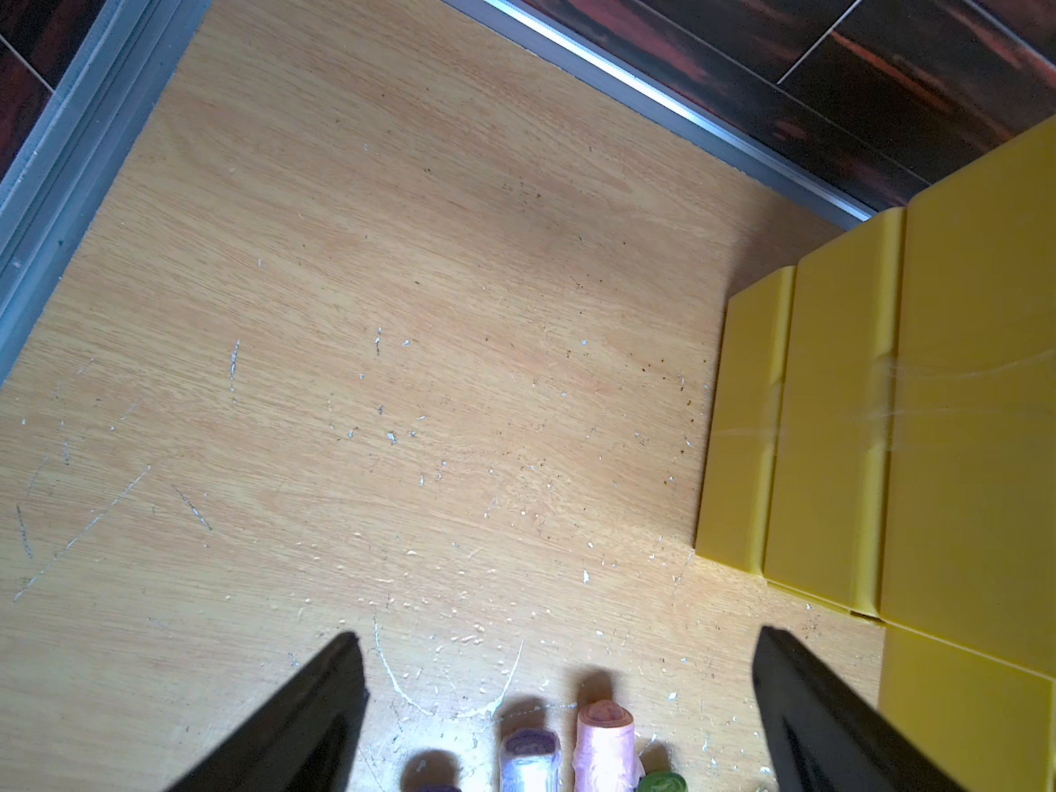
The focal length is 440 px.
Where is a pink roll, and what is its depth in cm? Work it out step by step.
Position in the image: (606, 763)
Opposite edges: (575, 746), (634, 746)
Apparent size = 634 - 575 = 59 px
Physical size ~ 3.8 cm
Distance = focal length * physical size / apparent size = 440 * 3.8 / 59 = 28.3 cm
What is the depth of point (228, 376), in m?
0.277
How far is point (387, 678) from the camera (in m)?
0.281
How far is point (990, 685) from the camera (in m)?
0.160
